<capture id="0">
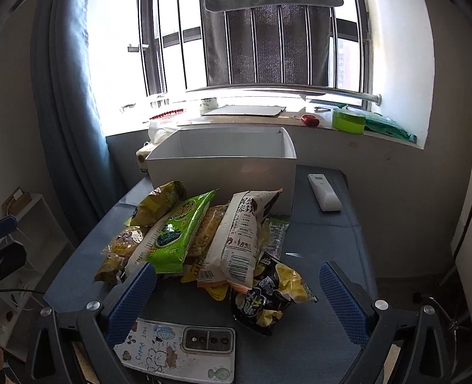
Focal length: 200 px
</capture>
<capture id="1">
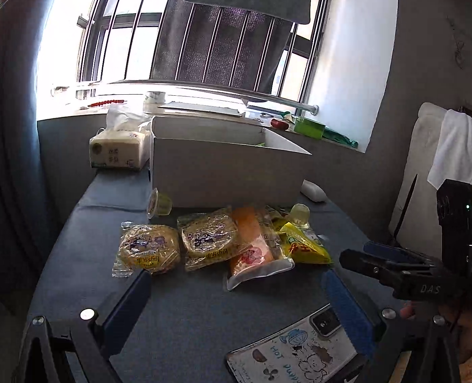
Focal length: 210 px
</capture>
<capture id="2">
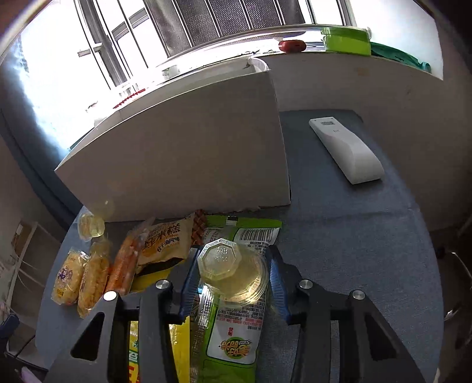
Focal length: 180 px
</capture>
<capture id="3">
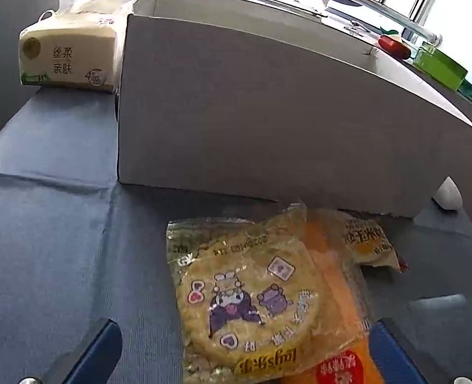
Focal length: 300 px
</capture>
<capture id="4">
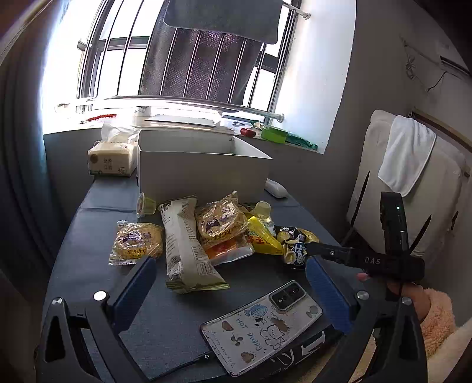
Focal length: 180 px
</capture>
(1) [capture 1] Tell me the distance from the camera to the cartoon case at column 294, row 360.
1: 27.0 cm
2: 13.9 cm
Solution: 2
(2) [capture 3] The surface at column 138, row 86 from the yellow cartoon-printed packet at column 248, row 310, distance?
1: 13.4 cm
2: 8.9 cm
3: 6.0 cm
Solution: 1
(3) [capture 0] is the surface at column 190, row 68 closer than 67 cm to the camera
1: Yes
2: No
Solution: 2
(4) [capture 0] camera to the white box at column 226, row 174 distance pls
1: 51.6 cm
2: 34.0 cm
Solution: 2
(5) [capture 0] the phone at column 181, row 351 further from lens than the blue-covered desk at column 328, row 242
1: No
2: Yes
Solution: 1
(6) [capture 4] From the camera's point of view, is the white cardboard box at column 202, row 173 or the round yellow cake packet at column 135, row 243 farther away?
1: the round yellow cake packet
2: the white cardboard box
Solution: 2
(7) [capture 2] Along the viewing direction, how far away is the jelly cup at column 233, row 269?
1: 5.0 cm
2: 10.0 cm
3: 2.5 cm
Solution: 2
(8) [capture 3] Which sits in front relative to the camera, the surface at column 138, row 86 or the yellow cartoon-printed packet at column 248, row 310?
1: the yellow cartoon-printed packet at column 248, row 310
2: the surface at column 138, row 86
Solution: 1
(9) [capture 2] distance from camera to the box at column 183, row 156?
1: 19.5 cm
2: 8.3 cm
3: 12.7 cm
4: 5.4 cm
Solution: 3
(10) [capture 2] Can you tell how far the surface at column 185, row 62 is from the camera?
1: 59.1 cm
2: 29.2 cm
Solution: 1
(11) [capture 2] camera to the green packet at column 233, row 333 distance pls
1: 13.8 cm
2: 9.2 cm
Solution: 2
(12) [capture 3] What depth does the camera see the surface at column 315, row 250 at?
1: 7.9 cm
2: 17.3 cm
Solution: 2
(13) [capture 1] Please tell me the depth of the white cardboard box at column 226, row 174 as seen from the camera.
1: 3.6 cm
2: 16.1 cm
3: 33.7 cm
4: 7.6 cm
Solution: 3
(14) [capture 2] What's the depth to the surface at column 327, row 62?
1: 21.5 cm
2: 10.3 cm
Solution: 1
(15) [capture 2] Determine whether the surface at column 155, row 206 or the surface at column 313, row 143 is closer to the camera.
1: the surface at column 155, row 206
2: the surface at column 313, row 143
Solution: 1
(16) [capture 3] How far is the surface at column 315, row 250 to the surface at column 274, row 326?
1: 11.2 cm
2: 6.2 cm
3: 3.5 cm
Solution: 2
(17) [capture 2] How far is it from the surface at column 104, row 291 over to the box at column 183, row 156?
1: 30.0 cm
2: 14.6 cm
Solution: 2
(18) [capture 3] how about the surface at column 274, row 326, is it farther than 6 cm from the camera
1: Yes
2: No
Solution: 1
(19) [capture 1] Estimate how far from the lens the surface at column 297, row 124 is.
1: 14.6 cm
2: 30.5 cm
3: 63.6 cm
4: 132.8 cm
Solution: 3
